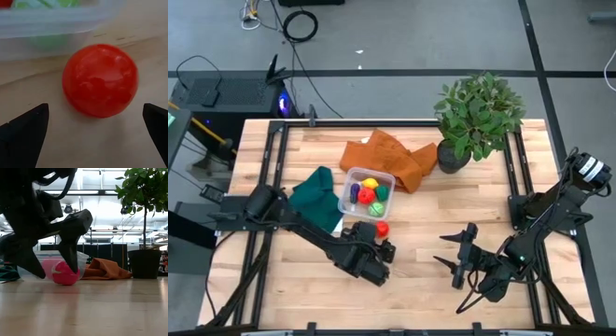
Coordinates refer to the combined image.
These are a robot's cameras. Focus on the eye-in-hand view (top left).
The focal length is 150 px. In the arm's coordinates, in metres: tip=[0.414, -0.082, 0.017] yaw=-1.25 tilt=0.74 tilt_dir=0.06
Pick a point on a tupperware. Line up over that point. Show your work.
Tupperware: at (26, 28)
Going straight down, the gripper lands at: (97, 111)
Gap right in the image ≈ -0.048 m
Gap up in the image ≈ 0.030 m
Image right, in the arm's axes = (cos(yaw), sin(yaw)) = (cos(-1.25), sin(-1.25)) = (0.315, -0.949)
Image up, in the arm's axes = (-sin(yaw), cos(yaw)) = (0.949, 0.315)
Move = gap right × image right + gap up × image up = -0.048 × (0.315, -0.949) + 0.030 × (0.949, 0.315) = (0.013, 0.055) m
Goal = tip + move = (0.414, -0.082) + (0.013, 0.055) = (0.427, -0.027) m
Distance to move = √(0.013² + 0.055²) = 0.057 m
Lined up to begin with (within 0.02 m)? 0.057 ≥ 0.02, so no
